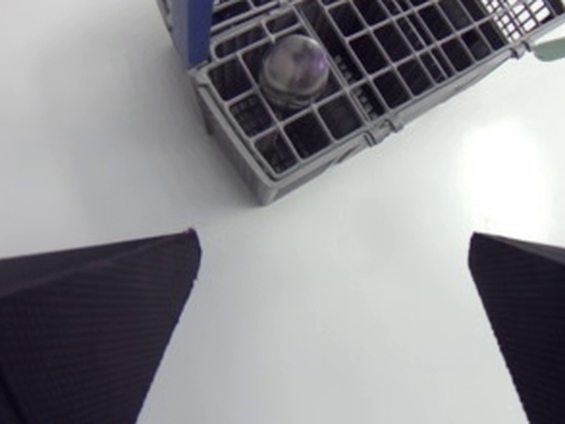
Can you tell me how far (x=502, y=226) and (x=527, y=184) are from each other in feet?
0.147

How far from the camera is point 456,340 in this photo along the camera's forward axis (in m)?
0.304

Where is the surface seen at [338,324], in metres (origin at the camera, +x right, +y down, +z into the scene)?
(0.037, 0.080, 0.298)

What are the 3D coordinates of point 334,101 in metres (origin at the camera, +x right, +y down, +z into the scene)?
(0.023, -0.049, 0.189)

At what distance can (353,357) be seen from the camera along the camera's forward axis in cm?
29.7

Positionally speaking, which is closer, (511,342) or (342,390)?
(511,342)

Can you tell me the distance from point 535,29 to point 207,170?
23.0 centimetres

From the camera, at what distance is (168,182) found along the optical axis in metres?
0.297

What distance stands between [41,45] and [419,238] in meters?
0.331

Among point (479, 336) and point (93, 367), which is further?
point (479, 336)

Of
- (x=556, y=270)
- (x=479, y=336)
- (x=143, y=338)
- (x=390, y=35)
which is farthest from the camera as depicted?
(x=479, y=336)

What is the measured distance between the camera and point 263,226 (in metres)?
0.300

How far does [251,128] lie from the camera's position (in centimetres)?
18.7

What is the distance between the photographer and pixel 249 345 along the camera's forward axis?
0.292 meters

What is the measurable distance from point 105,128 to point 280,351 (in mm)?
199

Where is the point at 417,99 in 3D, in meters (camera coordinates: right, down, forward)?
(0.062, -0.051, 0.190)

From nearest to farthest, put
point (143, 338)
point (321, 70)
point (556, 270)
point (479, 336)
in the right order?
point (556, 270), point (143, 338), point (321, 70), point (479, 336)

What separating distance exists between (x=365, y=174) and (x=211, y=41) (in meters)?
0.163

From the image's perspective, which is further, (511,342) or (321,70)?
(321,70)

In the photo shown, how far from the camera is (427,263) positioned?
0.307 meters

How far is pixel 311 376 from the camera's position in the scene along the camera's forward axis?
0.293 m

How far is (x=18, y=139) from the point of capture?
28.8 cm

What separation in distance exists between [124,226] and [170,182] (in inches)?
1.79
